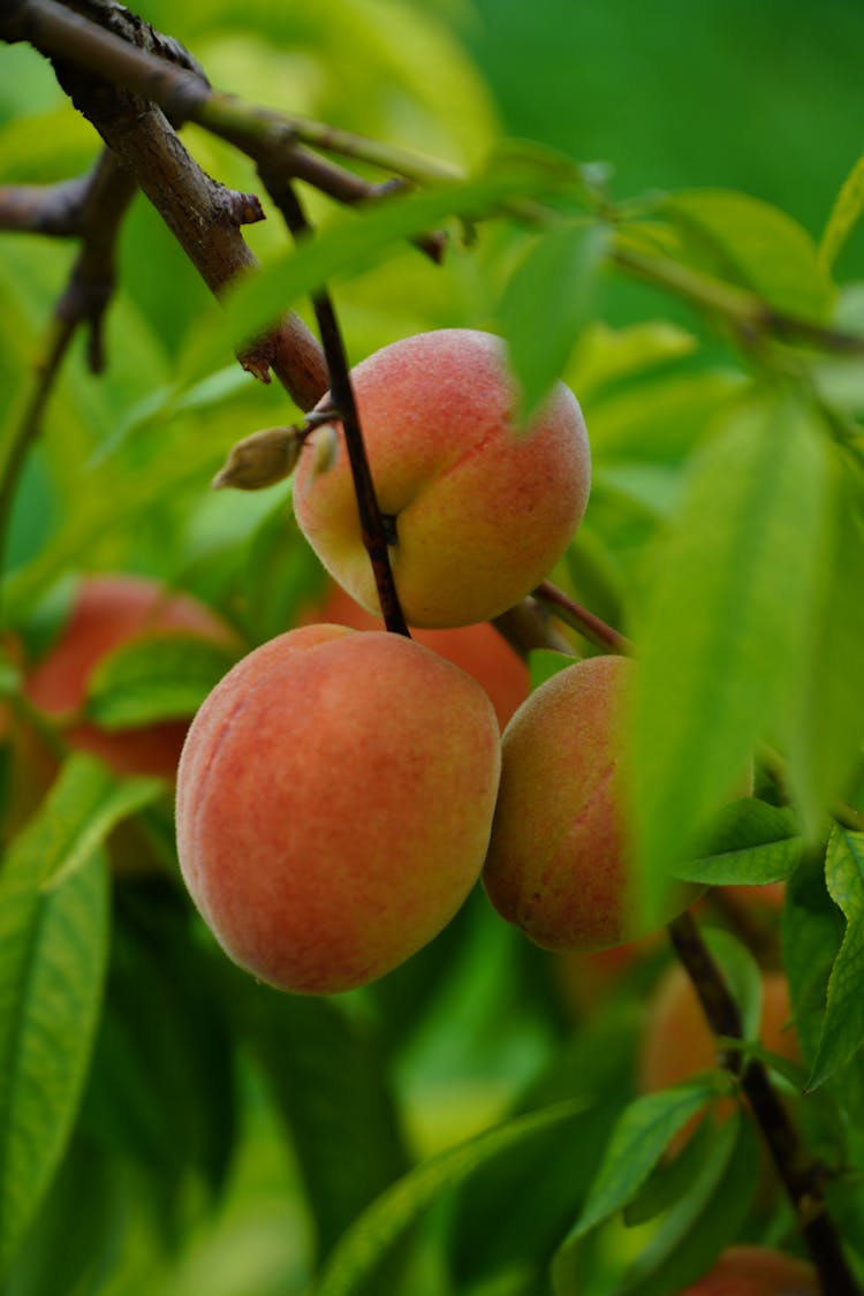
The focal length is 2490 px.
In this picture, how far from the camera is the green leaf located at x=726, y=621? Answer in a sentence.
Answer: From where the picture was taken, the green leaf located at x=726, y=621 is about 38.4 centimeters away.
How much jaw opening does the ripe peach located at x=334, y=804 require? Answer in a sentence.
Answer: The real width of the ripe peach located at x=334, y=804 is roughly 6.0 centimeters.
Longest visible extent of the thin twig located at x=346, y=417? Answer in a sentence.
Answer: At full length, the thin twig located at x=346, y=417 measures close to 8.9 centimeters.
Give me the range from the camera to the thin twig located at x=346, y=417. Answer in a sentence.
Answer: The camera depth at the thin twig located at x=346, y=417 is 46.4 centimeters.
